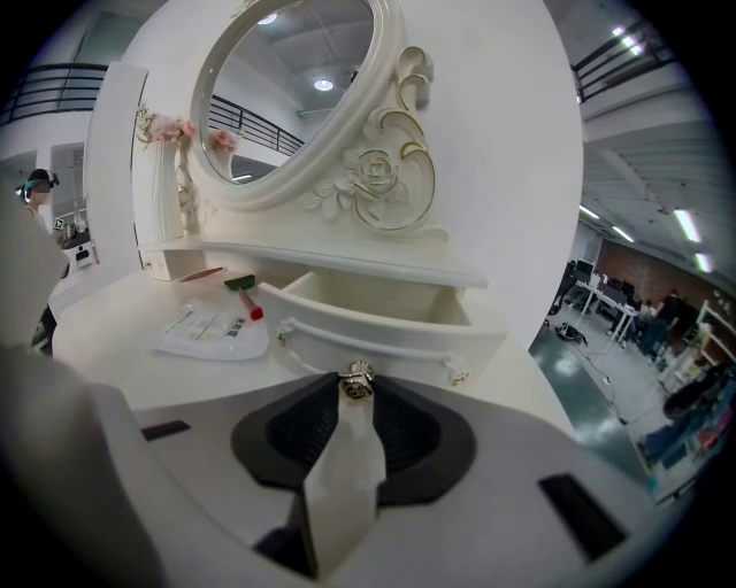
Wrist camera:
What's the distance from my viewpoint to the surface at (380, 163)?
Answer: 7.9 inches.
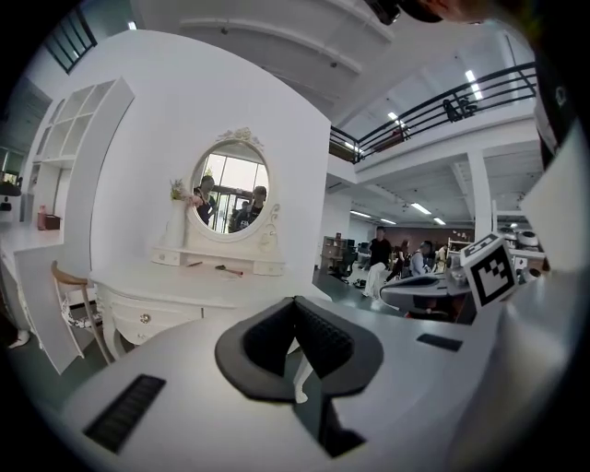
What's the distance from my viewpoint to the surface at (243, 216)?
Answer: 31.5 inches.
